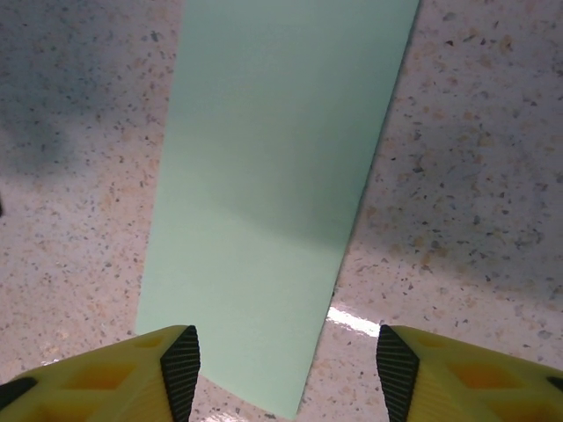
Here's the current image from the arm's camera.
Along the camera's viewing axis, the paper at <288, 365> is 6 inches out.
The spot at pixel <236, 104> is at a depth of 6 inches.
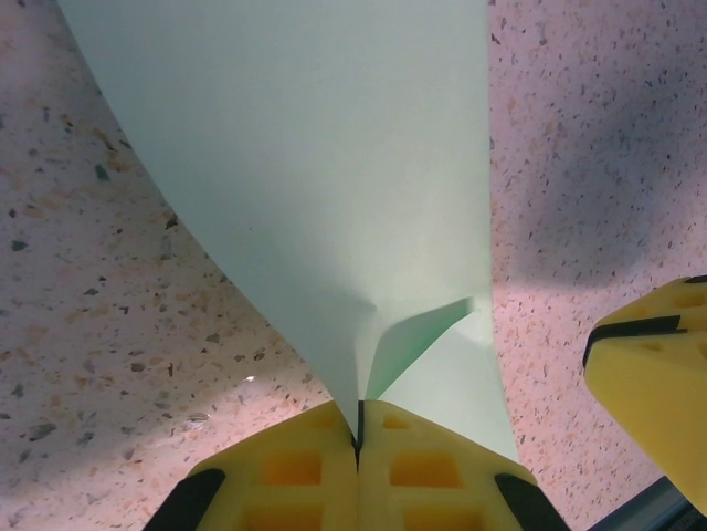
Along the camera's viewing axis, the table at <88, 277> is 3 inches out.
The folded sheet at <331, 166> is at a depth of 4 inches.
